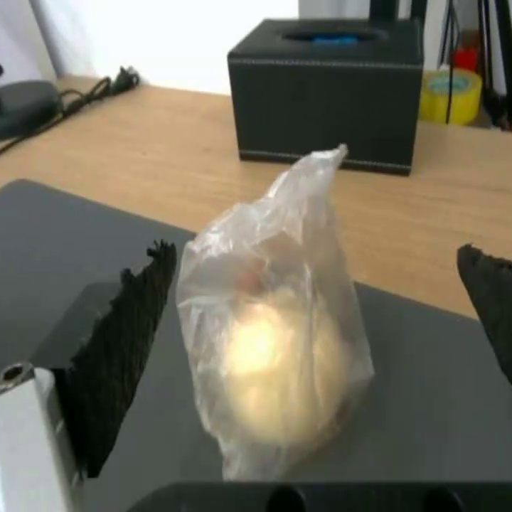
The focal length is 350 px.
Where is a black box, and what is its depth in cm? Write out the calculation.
Position in the image: (319, 84)
Edges: (232, 97), (419, 97)
Apparent span = 419 - 232 = 187 px
Physical span ~ 19.7 cm
Distance = focal length * physical span / apparent span = 350 * 19.7 / 187 = 36.9 cm
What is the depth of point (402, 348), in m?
0.254
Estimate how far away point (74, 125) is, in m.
0.531
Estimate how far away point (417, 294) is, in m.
0.286
